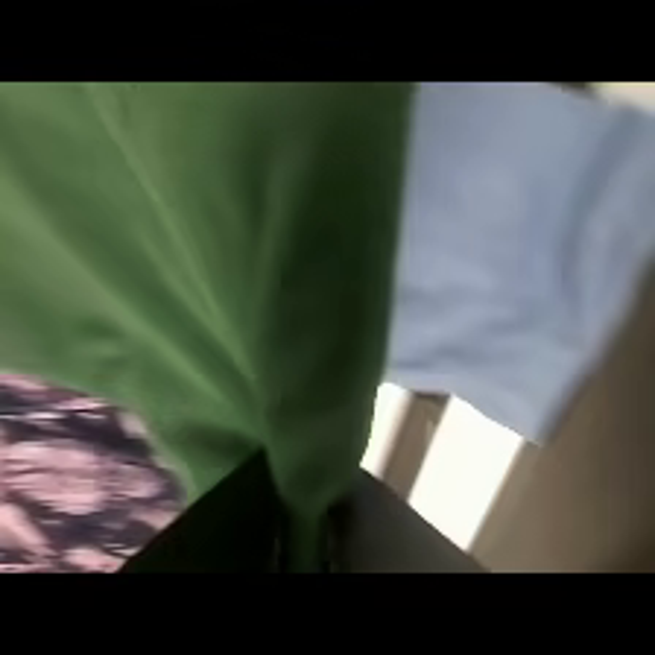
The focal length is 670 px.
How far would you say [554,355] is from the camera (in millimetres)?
365

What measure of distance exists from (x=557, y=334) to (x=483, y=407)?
2.31 inches

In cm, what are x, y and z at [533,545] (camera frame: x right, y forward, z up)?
(15.8, 42.8, -11.6)

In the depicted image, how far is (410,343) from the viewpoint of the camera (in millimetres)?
375

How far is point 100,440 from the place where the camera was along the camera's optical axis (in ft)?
1.482

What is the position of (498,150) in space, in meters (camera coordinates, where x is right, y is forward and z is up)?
(0.100, 0.316, 0.100)

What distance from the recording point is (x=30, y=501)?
0.493 meters

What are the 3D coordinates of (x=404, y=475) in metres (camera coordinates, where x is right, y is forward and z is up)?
(0.075, 0.418, -0.070)

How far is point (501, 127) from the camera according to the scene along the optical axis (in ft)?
1.017

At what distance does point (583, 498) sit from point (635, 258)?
0.498ft

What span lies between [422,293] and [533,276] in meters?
0.057

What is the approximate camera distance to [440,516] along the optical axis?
1.409ft

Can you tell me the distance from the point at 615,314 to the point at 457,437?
0.364 ft

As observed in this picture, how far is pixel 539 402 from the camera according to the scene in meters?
0.382

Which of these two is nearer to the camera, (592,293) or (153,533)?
(592,293)

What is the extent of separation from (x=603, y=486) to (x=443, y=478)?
9.3cm

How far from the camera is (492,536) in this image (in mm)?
430

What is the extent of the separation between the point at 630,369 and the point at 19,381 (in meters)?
0.371

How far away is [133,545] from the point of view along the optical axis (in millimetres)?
495

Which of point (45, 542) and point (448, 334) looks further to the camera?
point (45, 542)
